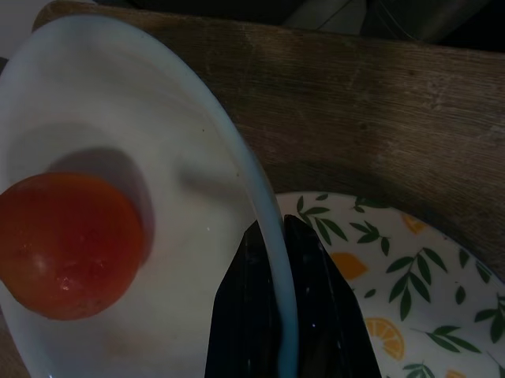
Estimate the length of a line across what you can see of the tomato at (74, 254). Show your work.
True span ≈ 6.0 cm
Edges: (74, 173), (74, 319)
Apparent span = 319 - 173 = 146 px
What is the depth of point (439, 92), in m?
0.16
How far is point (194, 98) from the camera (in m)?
0.07
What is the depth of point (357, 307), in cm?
6.9
